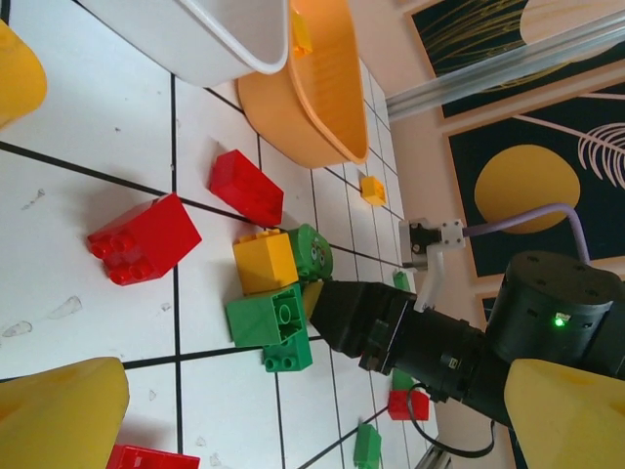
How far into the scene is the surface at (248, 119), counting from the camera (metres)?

It's 0.34 metres away.

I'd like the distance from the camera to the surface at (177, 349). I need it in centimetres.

I'd say 23 centimetres.

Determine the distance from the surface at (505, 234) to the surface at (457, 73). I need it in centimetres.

~35 centimetres

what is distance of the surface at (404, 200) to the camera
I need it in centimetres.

Estimated at 84 centimetres.

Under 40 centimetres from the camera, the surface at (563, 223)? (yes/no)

no

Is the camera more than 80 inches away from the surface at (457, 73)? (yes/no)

no

